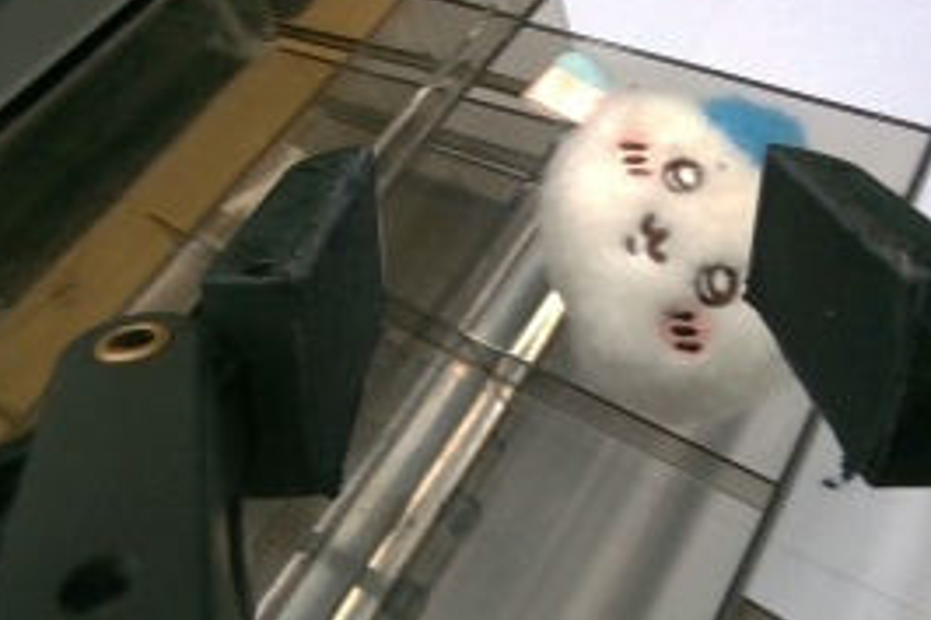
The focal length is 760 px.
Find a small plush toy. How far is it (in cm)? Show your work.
Location: (656, 166)
Opposite edges: (655, 414), (674, 95)
Apparent span = √((674 − 655)² + (414 − 95)²) = 320 px
Actual span ≈ 6.0 cm
Distance from the camera = focal length × actual span ÷ apparent span = 760 × 6.0 ÷ 320 = 14.2 cm
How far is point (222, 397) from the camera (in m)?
0.071
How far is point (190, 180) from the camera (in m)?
0.254
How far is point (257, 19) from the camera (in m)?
0.256
